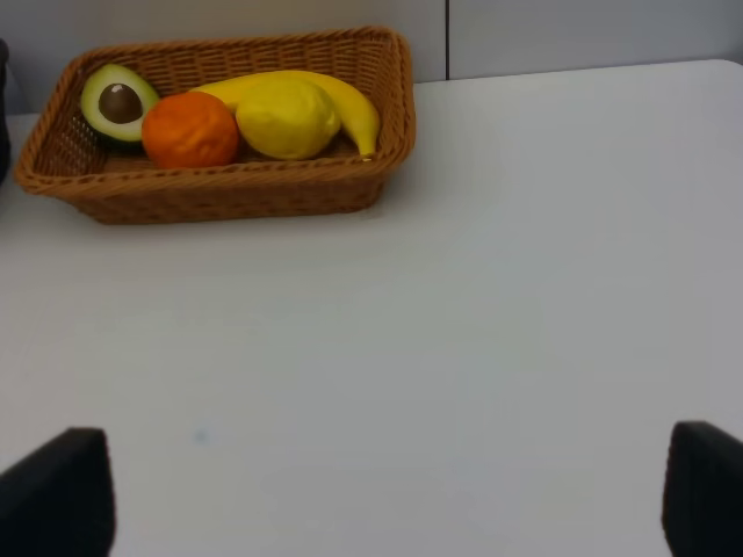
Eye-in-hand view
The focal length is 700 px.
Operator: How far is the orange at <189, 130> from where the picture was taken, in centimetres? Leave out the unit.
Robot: 53.8
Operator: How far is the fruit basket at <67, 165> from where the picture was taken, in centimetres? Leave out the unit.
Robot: 56.4
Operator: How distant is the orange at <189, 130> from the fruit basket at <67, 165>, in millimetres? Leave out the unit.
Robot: 109
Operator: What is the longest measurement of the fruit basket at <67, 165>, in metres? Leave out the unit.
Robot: 0.295
